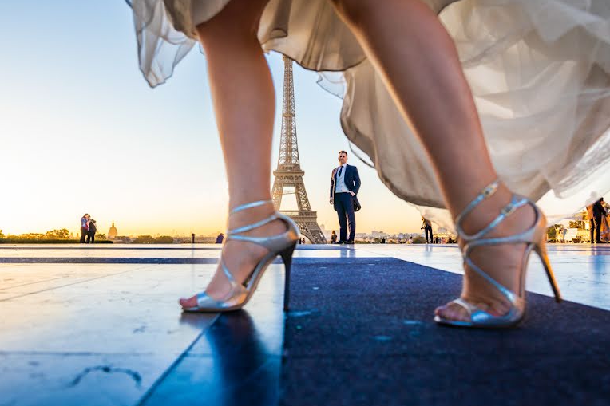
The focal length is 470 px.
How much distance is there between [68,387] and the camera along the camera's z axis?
17.1 inches

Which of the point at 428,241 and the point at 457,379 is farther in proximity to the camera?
the point at 428,241

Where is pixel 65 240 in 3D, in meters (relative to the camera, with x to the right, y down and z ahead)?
(-9.55, 1.49, 18.42)

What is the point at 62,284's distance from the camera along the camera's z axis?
135 centimetres

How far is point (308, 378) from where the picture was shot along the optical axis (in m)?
0.46

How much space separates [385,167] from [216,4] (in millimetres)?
711

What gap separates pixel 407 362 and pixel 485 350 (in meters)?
0.13

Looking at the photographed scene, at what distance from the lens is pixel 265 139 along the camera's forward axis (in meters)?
0.99

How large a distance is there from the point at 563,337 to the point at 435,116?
376mm

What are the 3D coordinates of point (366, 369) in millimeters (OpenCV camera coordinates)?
(63, 172, 487)

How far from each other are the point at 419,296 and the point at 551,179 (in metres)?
0.53

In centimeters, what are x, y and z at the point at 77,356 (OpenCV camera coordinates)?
(-27, 18, 55)

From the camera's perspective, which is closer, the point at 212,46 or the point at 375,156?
the point at 212,46

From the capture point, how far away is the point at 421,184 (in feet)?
4.62

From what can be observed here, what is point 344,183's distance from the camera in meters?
6.86

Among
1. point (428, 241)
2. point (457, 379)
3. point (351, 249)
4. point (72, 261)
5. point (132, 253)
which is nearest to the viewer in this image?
point (457, 379)

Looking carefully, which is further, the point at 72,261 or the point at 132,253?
the point at 132,253

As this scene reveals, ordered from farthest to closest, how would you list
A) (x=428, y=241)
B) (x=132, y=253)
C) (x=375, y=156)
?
(x=428, y=241) > (x=132, y=253) > (x=375, y=156)

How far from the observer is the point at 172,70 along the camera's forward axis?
1.20 m

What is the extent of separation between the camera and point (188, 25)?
101 centimetres

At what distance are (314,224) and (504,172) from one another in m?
19.8

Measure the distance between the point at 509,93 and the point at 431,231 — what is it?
10350 millimetres

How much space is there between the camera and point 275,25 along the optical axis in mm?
1285
